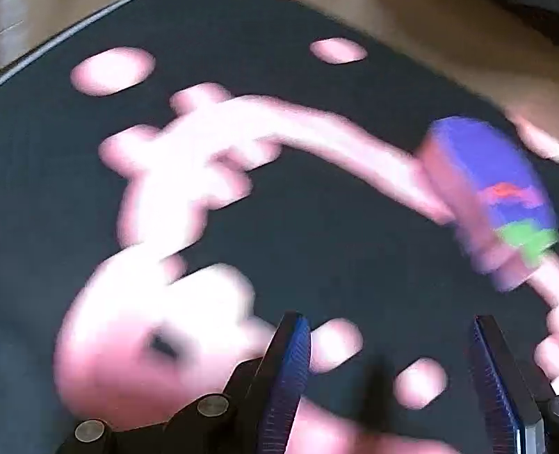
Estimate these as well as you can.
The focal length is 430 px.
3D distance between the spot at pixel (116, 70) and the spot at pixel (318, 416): 22.2 cm
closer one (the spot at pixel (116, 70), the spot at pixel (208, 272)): the spot at pixel (208, 272)
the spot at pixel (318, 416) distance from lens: 15.8 cm
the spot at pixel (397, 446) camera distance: 15.6 cm
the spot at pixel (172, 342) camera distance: 16.3 cm
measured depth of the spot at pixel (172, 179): 20.7 cm
